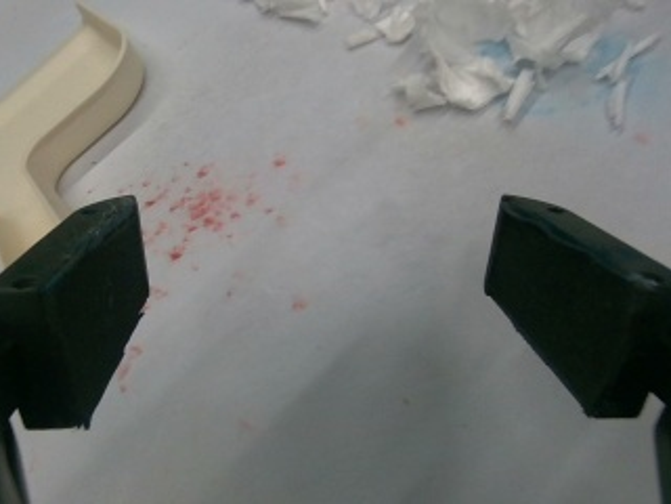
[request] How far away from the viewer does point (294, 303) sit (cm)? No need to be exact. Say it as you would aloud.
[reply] Fourteen centimetres.
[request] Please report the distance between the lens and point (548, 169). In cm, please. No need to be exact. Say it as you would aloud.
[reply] Fourteen centimetres.
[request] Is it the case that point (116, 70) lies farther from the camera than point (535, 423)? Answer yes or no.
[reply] Yes.
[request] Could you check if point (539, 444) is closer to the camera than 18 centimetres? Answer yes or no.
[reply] Yes.
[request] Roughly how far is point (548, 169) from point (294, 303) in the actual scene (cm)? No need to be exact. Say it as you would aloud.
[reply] Nine centimetres.
